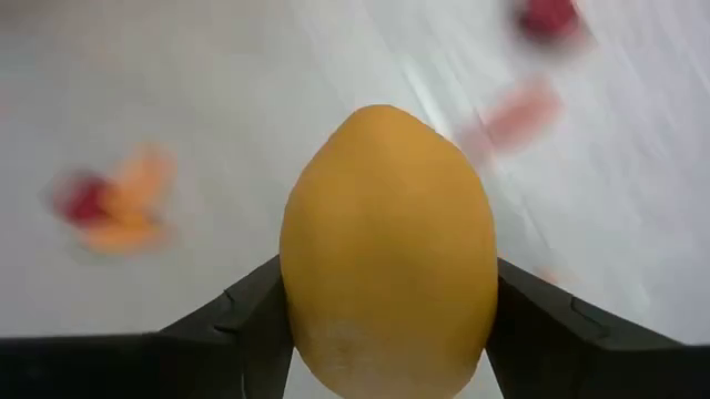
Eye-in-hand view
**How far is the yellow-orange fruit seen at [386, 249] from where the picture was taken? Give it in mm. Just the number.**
69

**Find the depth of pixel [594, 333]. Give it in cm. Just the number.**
6.0

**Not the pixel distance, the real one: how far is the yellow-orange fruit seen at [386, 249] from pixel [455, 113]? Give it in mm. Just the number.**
149

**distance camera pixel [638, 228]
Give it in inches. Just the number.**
7.1

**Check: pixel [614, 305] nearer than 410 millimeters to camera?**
Yes

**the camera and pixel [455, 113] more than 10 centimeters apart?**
Yes

